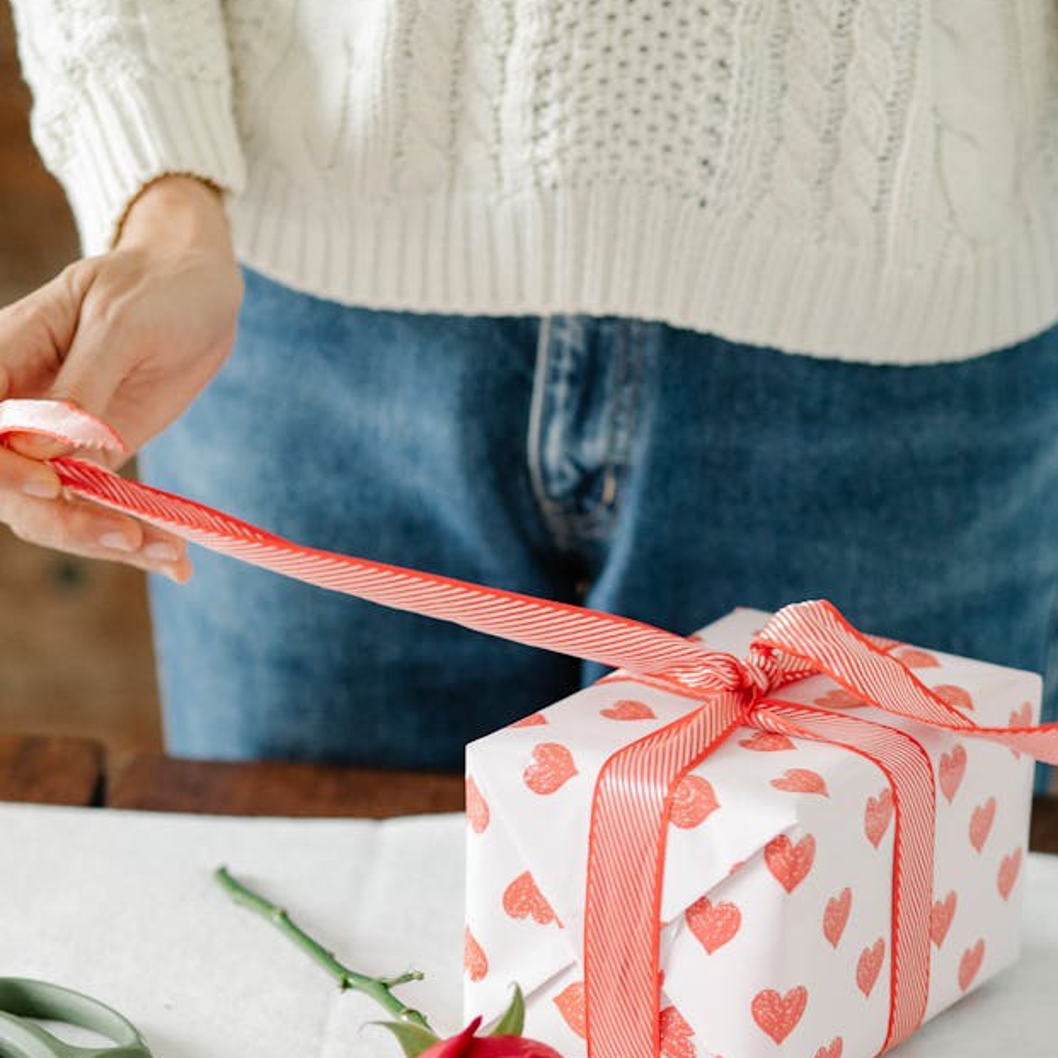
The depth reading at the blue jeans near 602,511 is 49.6 in.
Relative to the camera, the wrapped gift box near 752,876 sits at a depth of 37.9 in.
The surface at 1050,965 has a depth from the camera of 43.4 in.
